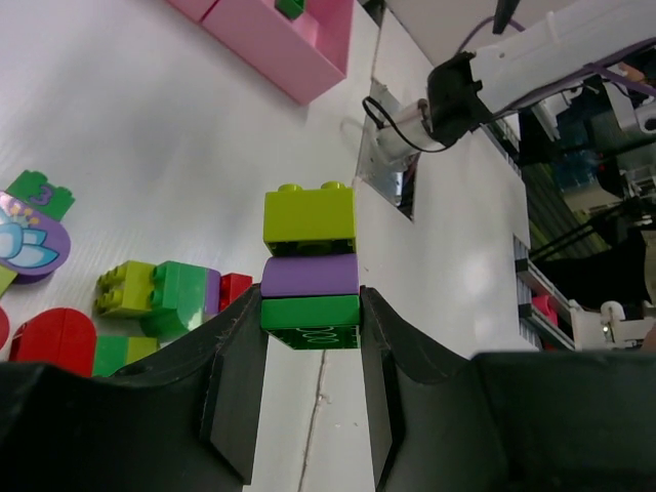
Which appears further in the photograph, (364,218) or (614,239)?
(614,239)

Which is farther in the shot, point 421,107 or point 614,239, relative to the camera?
point 614,239

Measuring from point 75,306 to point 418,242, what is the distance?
45.7 cm

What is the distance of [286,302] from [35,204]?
0.682 feet

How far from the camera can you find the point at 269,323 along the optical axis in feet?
0.415

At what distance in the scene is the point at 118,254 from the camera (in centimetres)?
30.1

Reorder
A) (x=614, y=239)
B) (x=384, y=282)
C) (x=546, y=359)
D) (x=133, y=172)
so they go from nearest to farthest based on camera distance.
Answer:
(x=546, y=359) → (x=133, y=172) → (x=384, y=282) → (x=614, y=239)

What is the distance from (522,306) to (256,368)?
820mm

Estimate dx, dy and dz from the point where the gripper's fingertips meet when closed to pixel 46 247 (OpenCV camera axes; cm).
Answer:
(-16.7, -1.8, 9.3)

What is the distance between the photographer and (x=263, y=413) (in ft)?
1.165

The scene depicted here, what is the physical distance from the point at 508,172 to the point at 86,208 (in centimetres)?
95.5

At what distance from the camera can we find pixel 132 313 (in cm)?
26.9

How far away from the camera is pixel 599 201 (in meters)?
4.214

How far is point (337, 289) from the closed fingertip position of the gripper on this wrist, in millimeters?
23

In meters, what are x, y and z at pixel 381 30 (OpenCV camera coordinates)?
(0.087, -0.377, 0.697)

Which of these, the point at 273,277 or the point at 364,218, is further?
the point at 364,218

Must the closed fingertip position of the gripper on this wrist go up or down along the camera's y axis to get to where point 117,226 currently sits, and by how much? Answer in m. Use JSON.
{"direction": "up", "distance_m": 0.034}

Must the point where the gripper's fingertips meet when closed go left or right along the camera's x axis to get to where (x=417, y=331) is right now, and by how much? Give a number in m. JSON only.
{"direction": "right", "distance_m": 0.028}

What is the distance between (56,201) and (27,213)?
0.018 m

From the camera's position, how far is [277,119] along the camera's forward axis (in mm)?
461

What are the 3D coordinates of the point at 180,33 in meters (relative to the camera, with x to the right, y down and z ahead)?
(-0.149, -0.210, 0.392)

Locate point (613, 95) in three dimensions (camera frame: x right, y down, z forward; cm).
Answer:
(55.8, -29.8, 78.8)

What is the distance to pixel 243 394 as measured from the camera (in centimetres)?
10.1

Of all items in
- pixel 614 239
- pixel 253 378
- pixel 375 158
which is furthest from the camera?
pixel 614 239

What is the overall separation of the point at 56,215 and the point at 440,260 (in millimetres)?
523

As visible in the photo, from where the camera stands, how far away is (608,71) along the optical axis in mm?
612

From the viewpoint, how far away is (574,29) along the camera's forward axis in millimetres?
405
